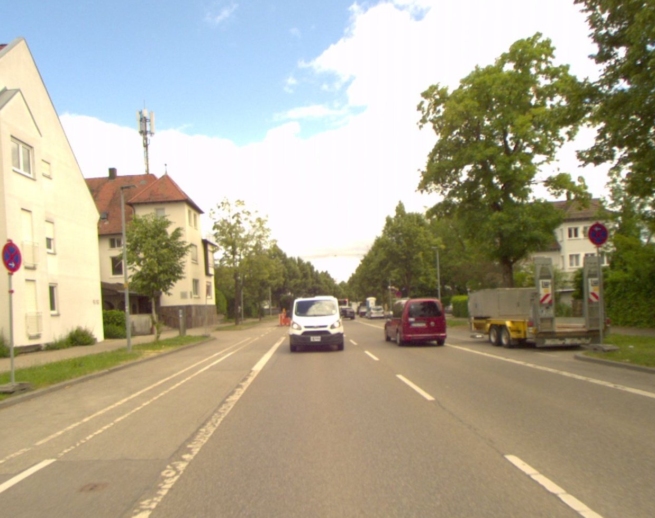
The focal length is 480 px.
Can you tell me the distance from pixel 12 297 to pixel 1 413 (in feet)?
35.2

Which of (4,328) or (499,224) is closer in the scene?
(4,328)

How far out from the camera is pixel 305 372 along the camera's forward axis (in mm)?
12165

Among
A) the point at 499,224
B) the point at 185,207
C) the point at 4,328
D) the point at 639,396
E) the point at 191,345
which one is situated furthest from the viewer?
the point at 185,207

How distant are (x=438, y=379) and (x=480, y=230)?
1787 cm

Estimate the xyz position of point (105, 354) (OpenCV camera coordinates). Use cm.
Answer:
(-835, 357, 1737)

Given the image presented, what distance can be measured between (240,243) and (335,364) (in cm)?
2800

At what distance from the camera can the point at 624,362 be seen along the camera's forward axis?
11530mm

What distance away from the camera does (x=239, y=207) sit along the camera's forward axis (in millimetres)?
44262

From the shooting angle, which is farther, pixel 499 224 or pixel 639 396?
pixel 499 224

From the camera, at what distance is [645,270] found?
789 inches

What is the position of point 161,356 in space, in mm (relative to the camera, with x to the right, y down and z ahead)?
(-5959, 3492, 16697)

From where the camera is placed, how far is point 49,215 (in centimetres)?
2068

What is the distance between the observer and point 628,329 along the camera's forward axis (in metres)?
20.5

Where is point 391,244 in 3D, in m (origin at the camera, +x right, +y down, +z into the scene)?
(6.13, -1.20, 48.09)

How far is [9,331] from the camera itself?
16547 mm

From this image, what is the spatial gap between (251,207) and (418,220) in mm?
17110

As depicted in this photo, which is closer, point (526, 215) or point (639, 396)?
point (639, 396)

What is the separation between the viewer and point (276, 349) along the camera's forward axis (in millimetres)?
19271

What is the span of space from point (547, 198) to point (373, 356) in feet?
56.7

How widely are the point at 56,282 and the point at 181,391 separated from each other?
45.9ft

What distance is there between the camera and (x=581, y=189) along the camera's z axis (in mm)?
24320

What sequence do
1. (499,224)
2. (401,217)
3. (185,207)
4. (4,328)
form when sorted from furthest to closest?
(401,217) > (185,207) > (499,224) > (4,328)
